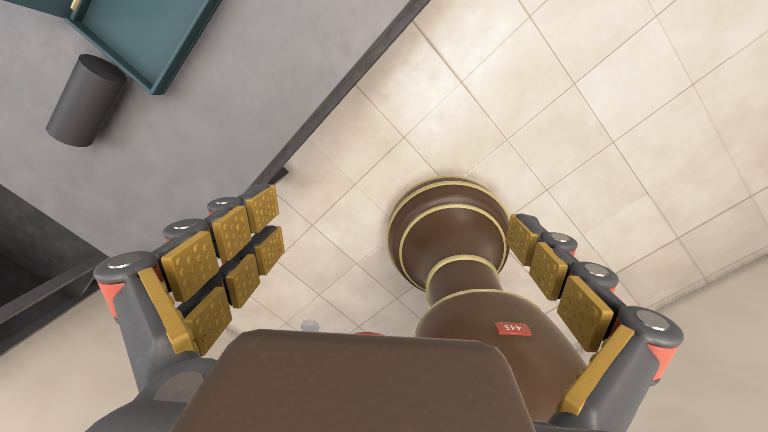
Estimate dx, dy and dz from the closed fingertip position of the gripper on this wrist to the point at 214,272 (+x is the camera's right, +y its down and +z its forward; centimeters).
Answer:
(-7.1, 1.8, -5.6)

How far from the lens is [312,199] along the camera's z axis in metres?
1.339

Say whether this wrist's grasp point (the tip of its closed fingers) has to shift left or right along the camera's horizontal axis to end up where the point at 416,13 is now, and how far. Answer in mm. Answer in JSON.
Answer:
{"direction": "right", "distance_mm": 47}

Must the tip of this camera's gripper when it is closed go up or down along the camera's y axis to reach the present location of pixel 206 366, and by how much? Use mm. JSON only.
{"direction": "down", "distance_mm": 25}

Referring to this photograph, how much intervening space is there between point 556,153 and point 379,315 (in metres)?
1.176

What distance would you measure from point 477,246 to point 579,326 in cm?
93.2

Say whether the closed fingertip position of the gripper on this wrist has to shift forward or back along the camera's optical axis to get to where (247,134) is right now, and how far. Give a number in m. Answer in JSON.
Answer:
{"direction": "forward", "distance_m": 0.323}

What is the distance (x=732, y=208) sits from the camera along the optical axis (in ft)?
4.092

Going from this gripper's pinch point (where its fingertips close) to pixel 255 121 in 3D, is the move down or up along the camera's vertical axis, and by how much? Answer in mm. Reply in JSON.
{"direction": "up", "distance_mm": 163}

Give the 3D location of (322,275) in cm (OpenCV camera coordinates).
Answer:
(-32.4, 31.3, 151.4)

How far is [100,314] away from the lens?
131.1 centimetres

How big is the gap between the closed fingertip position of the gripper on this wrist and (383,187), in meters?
1.135

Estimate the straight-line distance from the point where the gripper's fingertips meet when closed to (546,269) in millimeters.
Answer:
82

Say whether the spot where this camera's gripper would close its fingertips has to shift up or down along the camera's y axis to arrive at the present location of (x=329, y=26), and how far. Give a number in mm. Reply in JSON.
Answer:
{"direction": "up", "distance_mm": 282}

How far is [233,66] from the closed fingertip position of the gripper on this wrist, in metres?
0.440

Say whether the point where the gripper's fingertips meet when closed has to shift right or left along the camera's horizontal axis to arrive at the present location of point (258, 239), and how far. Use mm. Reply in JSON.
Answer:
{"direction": "left", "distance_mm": 72}

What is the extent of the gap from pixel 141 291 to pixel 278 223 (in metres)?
1.399

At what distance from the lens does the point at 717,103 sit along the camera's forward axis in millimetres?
1086

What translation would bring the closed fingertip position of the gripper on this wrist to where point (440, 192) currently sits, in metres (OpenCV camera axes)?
(0.216, -0.096, 0.956)

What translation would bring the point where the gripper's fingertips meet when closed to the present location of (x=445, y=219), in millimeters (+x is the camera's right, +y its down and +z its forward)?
(226, 9, 908)
